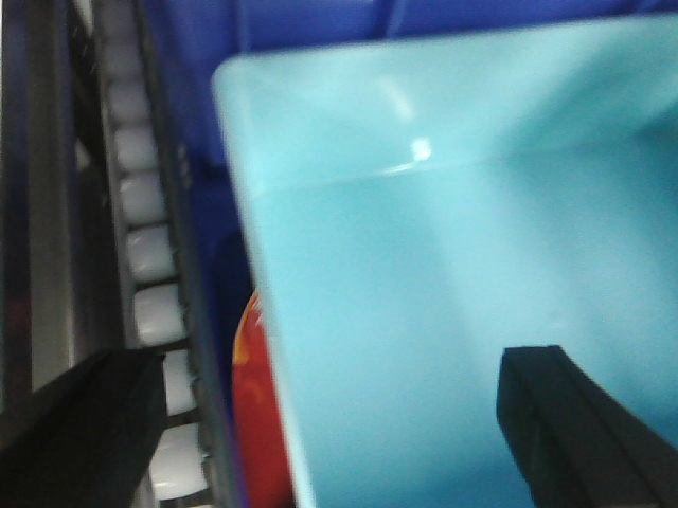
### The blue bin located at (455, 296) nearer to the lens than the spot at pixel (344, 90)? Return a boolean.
False

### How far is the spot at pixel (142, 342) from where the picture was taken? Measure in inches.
11.1 in

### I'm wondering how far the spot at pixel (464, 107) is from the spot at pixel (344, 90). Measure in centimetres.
7.2 cm

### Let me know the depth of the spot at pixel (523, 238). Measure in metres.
0.319 m

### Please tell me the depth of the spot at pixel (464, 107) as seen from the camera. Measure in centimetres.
28.5 cm

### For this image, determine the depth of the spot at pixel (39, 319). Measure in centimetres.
28.0 cm

